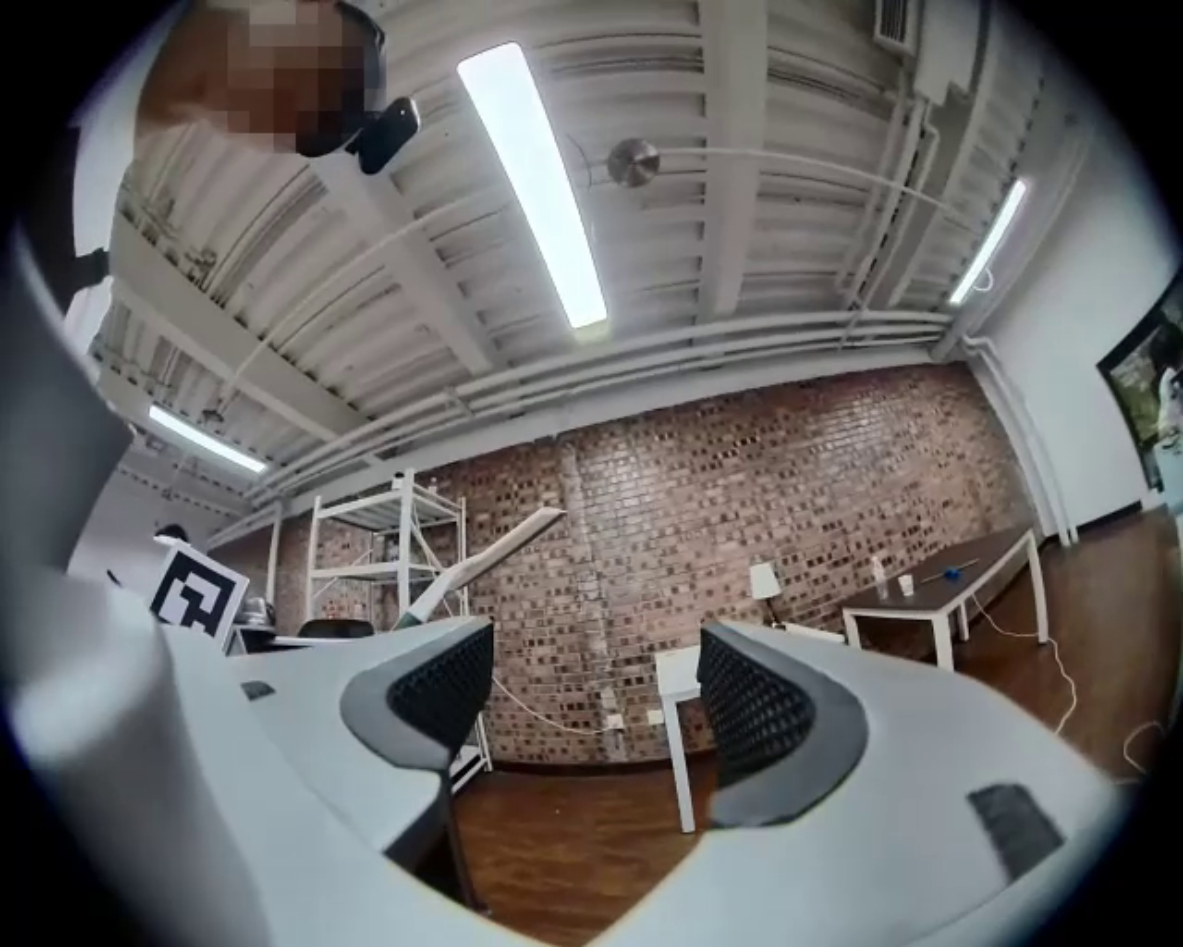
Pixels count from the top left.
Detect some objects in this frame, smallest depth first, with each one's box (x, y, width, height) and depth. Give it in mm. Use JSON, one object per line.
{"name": "small white table", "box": [654, 646, 47, 186], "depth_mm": 1145}
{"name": "white table lamp", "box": [750, 562, 32, 61], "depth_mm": 1282}
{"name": "white shelving rack", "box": [305, 470, 187, 322], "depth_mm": 1391}

